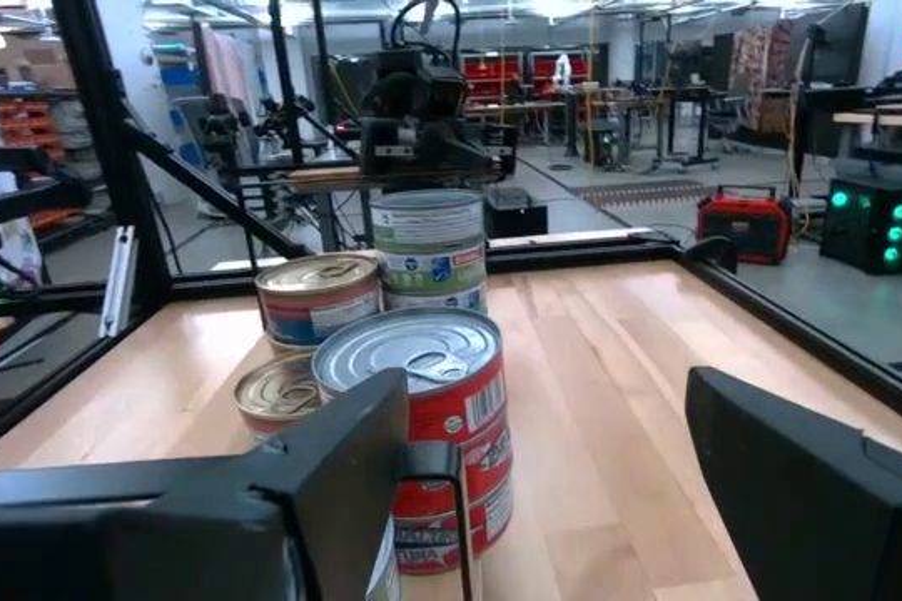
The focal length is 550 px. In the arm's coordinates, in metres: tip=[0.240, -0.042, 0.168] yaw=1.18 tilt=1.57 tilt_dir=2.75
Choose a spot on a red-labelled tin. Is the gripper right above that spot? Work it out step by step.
Red-labelled tin: pixel (423, 498)
Spot straight below the gripper: below the image
Offset right in the image ≈ -0.045 m
Offset up in the image ≈ 0.093 m
Image right, in the arm's axes = (cos(yaw), sin(yaw)) = (cos(1.18), sin(1.18)) = (0.381, 0.925)
Image up, in the arm's axes = (-sin(yaw), cos(yaw)) = (-0.925, 0.381)
Move = offset right × image right + offset up × image up = -0.045 × (0.381, 0.925) + 0.093 × (-0.925, 0.381) = (-0.103, -0.006) m
New position = tip + move = (0.240, -0.042) + (-0.103, -0.006) = (0.137, -0.048) m
Length of the move = √((-0.103)² + (-0.006)²) = 0.103 m
Lined up (within 0.02 m)? 0.103 ≥ 0.02, so no
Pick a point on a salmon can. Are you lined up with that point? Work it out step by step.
Salmon can: pixel (426, 535)
Spot straight below the gripper: below the image
Offset right in the image ≈ -0.045 m
Offset up in the image ≈ 0.093 m
Image right, in the arm's axes = (cos(yaw), sin(yaw)) = (cos(1.18), sin(1.18)) = (0.381, 0.925)
Image up, in the arm's axes = (-sin(yaw), cos(yaw)) = (-0.925, 0.381)
Move = offset right × image right + offset up × image up = -0.045 × (0.381, 0.925) + 0.093 × (-0.925, 0.381) = (-0.103, -0.006) m
New position = tip + move = (0.240, -0.042) + (-0.103, -0.006) = (0.137, -0.048) m
Length of the move = √((-0.103)² + (-0.006)²) = 0.103 m
Lined up (within 0.02 m)? 0.103 ≥ 0.02, so no
